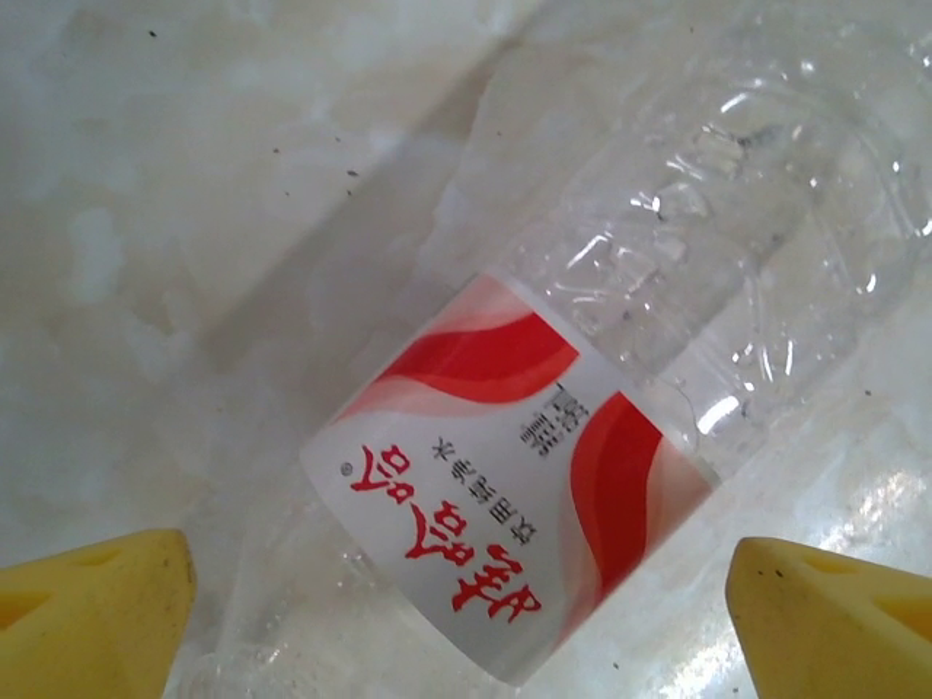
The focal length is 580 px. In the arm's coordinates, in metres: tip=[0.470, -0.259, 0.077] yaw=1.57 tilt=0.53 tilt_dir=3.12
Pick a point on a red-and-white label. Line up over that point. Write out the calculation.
Red-and-white label: pixel (510, 539)
Where the gripper would land: (461, 563)
Gap right in the picture ≈ 0.008 m
Gap up in the picture ≈ 0.005 m
Picture right, in the arm's axes = (cos(yaw), sin(yaw)) = (cos(1.57), sin(1.57)) = (0.001, 1.000)
Picture up, in the arm's axes = (-sin(yaw), cos(yaw)) = (-1.000, 0.001)
Move = gap right * picture right + gap up * picture up = 0.008 * (0.001, 1.000) + 0.005 * (-1.000, 0.001) = (-0.005, 0.008) m
Goal = tip + move = (0.470, -0.259) + (-0.005, 0.008) = (0.465, -0.251) m
Distance to move = sqrt((-0.005)^2 + 0.008^2) = 0.009 m
Lined up already (within 0.02 m)? 0.009 < 0.02, so yes
